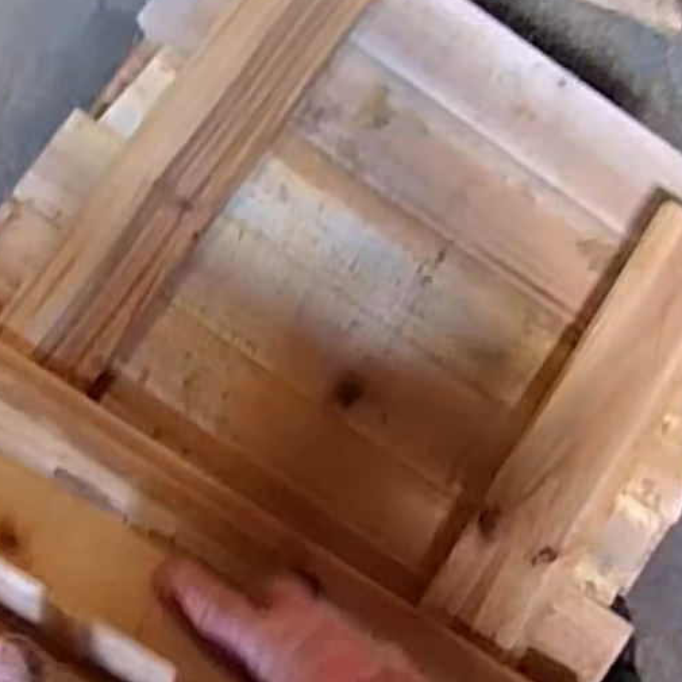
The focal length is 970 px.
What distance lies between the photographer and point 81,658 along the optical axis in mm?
480

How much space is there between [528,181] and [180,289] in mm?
247

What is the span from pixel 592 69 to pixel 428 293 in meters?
0.422

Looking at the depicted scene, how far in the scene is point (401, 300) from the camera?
0.650 meters

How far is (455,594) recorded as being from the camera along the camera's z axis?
62.6cm

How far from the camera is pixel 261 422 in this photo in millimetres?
649

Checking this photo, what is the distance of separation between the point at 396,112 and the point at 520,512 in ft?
0.922

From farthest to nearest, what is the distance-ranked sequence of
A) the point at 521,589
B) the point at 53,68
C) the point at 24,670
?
the point at 53,68
the point at 521,589
the point at 24,670

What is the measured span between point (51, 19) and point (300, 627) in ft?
2.178

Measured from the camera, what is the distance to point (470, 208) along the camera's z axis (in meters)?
0.655

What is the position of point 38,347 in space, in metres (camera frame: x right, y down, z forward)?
(-0.191, 0.004, 0.622)

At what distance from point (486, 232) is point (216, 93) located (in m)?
0.202

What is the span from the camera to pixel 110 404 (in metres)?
0.639

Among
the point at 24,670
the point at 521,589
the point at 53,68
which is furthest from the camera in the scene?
the point at 53,68

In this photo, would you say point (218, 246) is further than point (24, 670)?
Yes

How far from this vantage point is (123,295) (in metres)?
0.632

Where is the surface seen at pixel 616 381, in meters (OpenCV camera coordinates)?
(0.183, 0.027, 0.632)

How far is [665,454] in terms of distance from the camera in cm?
64.4

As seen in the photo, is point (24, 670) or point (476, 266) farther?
point (476, 266)

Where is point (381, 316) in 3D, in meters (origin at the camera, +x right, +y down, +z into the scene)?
(0.027, -0.016, 0.650)

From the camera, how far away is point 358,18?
2.120ft

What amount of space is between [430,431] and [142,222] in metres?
0.234

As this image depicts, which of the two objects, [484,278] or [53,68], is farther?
[53,68]
